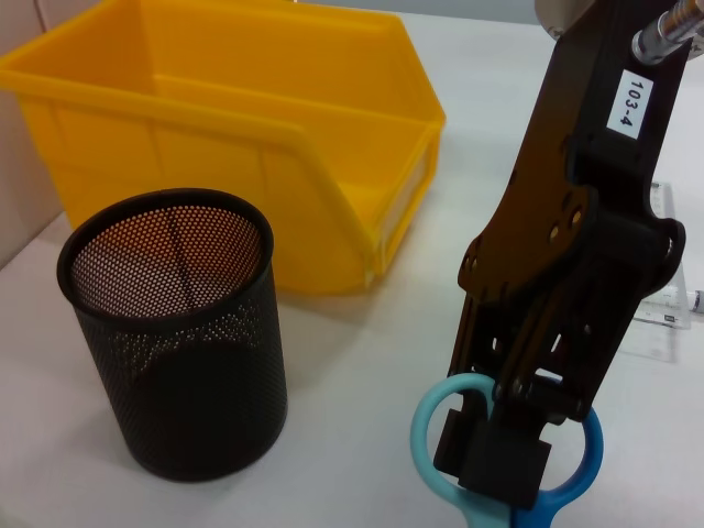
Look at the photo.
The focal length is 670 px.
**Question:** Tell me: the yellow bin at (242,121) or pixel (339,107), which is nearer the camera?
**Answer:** the yellow bin at (242,121)

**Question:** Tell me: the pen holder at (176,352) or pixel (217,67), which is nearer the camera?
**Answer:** the pen holder at (176,352)

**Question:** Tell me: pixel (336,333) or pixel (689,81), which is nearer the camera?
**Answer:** pixel (336,333)

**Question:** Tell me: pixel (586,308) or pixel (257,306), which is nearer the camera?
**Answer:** pixel (586,308)

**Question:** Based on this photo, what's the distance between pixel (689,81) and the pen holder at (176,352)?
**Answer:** 53.4 cm

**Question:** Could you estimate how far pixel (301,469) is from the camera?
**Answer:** 30.9 cm

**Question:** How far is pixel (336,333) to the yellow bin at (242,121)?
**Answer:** 12.9 cm

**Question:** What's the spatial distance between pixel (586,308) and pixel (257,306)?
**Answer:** 12.9 cm

